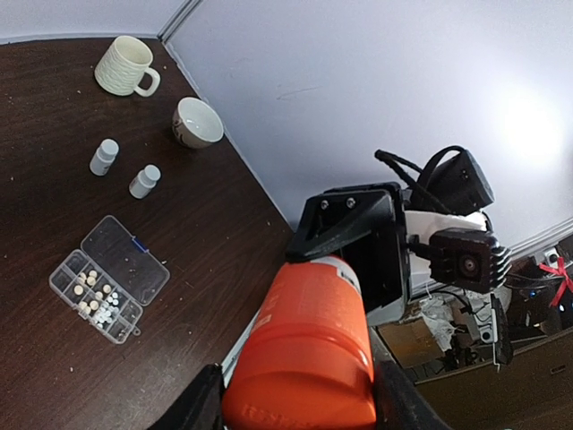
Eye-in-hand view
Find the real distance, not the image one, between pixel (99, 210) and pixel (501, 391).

~308.3 cm.

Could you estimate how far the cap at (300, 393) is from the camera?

~7.5 cm.

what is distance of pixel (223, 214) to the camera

~60.6 cm.

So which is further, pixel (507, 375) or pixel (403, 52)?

Pixel (507, 375).

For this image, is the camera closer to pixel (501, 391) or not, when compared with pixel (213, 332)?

No.

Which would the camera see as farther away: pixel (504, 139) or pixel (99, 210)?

Pixel (504, 139).

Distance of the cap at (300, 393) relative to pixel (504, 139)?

~72.5 cm.

